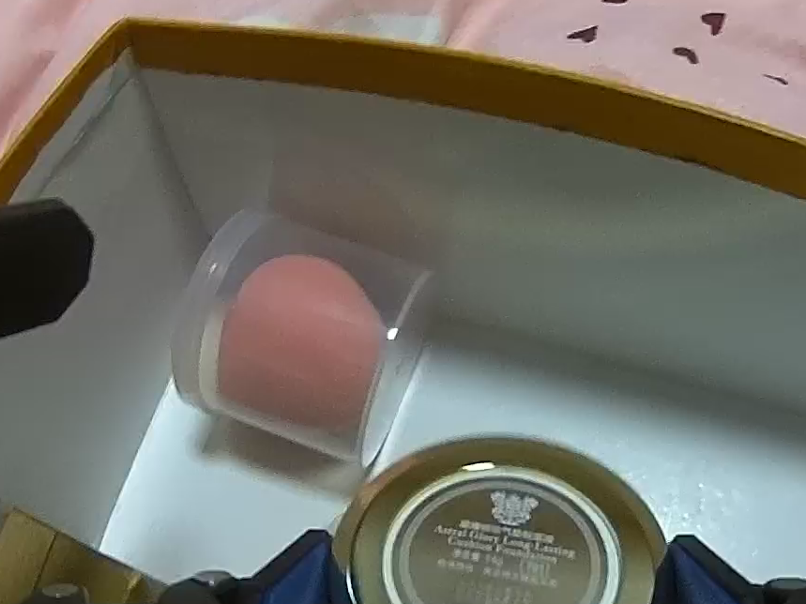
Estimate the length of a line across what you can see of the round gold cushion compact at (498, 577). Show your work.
True size ≈ 6.1 cm
Opposite edges: (332, 577), (656, 577)
Size in the image = 656 − 332 = 324 px
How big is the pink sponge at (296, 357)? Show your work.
True size ≈ 4.7 cm
Opposite edges: (280, 419), (323, 259)
Size in the image = √((323 − 280)² + (419 − 259)²) = 166 px
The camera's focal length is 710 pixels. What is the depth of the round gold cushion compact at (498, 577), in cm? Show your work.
Depth = focal length × true size / size in the image = 710 × 6.1 / 324 = 13.4 cm
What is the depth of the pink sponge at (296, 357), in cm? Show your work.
Depth = focal length × true size / size in the image = 710 × 4.7 / 166 = 20.1 cm
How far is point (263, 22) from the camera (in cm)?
21.8
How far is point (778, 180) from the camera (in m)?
0.145
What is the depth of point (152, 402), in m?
0.215
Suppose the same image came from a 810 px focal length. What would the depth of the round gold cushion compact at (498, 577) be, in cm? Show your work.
Depth = focal length × true size / size in the image = 810 × 6.1 / 324 = 15.2 cm
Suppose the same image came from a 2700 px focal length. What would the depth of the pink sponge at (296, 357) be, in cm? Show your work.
Depth = focal length × true size / size in the image = 2700 × 4.7 / 166 = 76.4 cm
